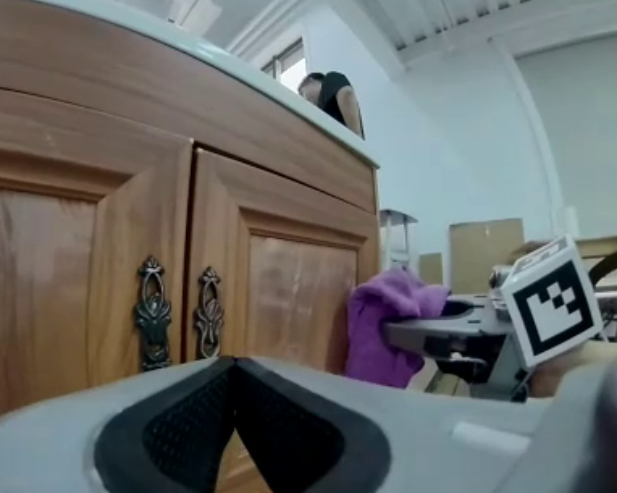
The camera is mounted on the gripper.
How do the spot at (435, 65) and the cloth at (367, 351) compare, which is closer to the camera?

The cloth at (367, 351)

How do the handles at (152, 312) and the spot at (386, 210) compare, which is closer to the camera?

The handles at (152, 312)

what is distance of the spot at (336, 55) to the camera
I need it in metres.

2.916 metres

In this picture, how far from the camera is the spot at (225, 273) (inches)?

6.1 inches

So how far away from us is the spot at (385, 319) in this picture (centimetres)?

25.5 centimetres

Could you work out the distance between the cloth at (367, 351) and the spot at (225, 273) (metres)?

0.186 metres

